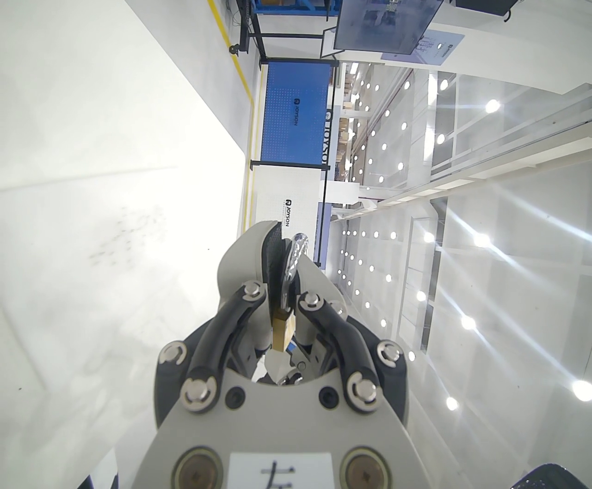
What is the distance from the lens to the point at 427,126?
261.52 inches

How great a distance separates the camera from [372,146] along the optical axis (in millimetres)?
9623

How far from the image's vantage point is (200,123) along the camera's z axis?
44.5 centimetres

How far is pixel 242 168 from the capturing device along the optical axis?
76.1 cm

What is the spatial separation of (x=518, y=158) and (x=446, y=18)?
3.66 m

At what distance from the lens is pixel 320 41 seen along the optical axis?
2737mm

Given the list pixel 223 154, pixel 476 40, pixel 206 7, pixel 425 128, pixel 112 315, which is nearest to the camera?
pixel 112 315

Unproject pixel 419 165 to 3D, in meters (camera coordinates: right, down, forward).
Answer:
(4.349, -2.631, 7.165)

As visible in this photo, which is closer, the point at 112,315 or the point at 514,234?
the point at 112,315

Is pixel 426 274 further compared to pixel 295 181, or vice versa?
pixel 426 274

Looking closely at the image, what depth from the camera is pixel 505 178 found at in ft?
16.75

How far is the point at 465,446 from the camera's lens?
17.448ft

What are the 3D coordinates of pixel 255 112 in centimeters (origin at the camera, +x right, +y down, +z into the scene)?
(-48.2, -194.8, 319.7)

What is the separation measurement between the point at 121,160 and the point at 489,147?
7.28 m

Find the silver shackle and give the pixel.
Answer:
(294, 258)

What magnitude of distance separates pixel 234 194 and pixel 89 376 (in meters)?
0.57

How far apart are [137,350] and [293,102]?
3703mm

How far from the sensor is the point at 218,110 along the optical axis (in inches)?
80.16
